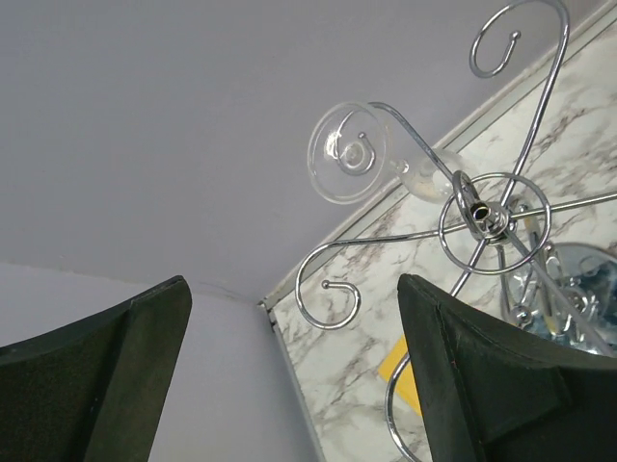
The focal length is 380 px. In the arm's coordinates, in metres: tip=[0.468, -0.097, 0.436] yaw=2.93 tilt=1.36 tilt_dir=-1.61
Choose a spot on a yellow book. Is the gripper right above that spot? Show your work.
Yellow book: pixel (406, 390)
Going straight down, the gripper lands at: (521, 363)
Gap right in the image ≈ -0.147 m
Gap up in the image ≈ -0.025 m
Image right, in the arm's axes = (cos(yaw), sin(yaw)) = (cos(2.93), sin(2.93)) = (-0.978, 0.210)
Image up, in the arm's axes = (-sin(yaw), cos(yaw)) = (-0.210, -0.978)
Move = gap right × image right + gap up × image up = -0.147 × (-0.978, 0.210) + (-0.025) × (-0.210, -0.978) = (0.149, -0.006) m
New position = tip + move = (0.468, -0.097) + (0.149, -0.006) = (0.617, -0.103) m
Length of the move = √(0.149² + (-0.006)²) = 0.149 m
Lined up (within 0.02 m)? 0.149 ≥ 0.02, so no
